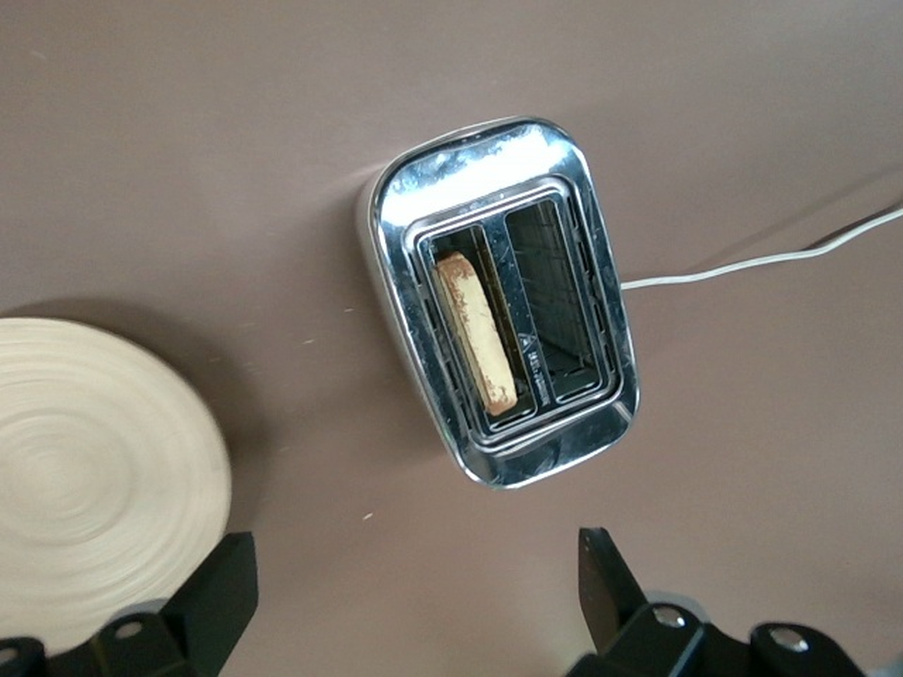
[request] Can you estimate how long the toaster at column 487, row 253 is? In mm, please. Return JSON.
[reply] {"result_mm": 244}
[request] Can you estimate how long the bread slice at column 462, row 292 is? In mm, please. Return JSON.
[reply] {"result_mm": 111}
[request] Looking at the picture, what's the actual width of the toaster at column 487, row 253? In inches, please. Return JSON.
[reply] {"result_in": 6.2}
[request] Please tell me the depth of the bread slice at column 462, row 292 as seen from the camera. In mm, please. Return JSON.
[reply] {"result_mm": 352}
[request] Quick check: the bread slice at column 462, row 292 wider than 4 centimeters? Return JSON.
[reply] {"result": false}
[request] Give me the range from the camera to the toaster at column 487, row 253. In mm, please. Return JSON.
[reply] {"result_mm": 357}
